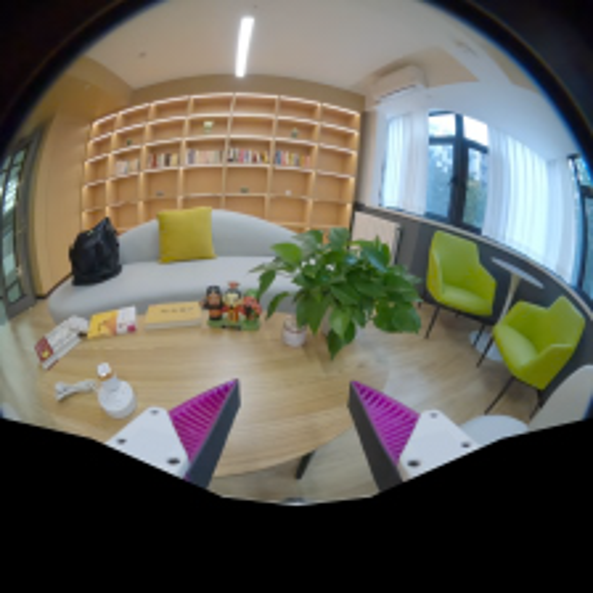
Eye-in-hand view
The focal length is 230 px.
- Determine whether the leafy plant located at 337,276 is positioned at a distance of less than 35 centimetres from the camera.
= no
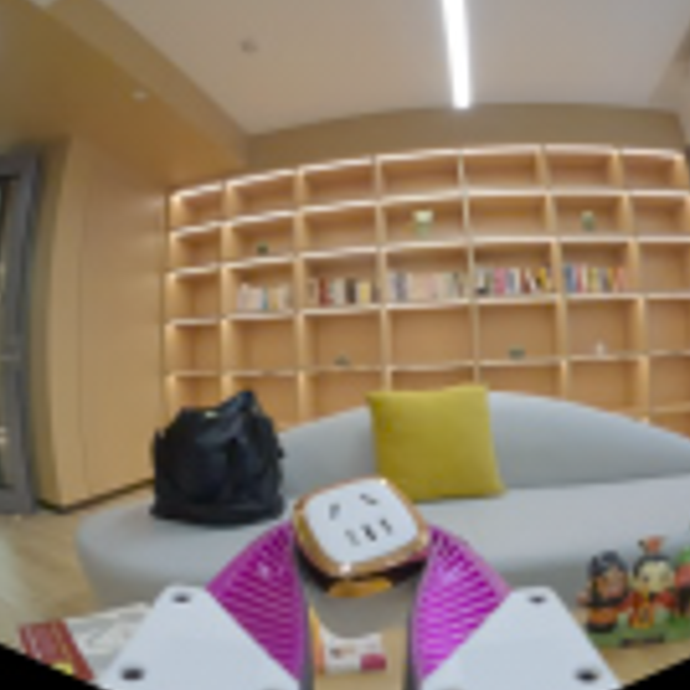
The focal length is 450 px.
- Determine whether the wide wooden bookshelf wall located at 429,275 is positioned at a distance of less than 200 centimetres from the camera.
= no
